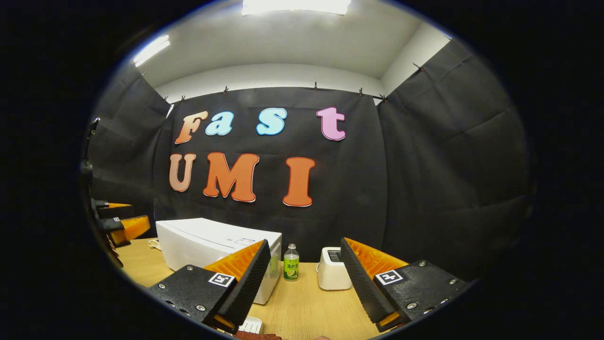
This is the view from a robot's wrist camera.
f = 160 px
farther of pixel [319, 179] and the green-labelled bottle located at [290, 268]: pixel [319, 179]
farther from camera (pixel [318, 129] vs pixel [391, 74]): pixel [391, 74]
distance from camera to pixel [177, 139] (cm): 78
nearest pick (pixel [196, 180], pixel [418, 158]): pixel [418, 158]
